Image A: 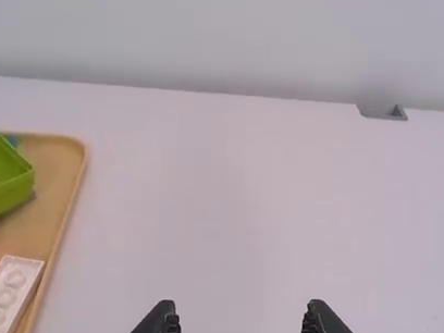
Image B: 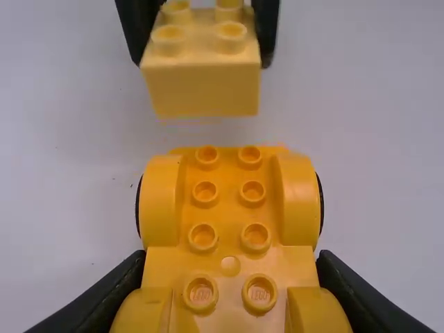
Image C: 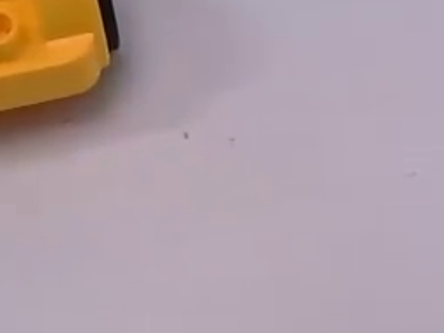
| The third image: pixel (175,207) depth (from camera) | 13.5 cm |
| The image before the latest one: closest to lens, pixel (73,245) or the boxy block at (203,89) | the boxy block at (203,89) |
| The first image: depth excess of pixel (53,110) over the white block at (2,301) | 19.1 cm |
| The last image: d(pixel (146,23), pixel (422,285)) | 8.7 cm |
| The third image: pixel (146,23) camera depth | 16.4 cm |
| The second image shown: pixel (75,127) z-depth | 13.6 cm |
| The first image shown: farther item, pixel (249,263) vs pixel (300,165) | pixel (300,165) |
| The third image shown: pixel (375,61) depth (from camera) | 15.6 cm |
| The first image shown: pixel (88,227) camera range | 38.1 cm |
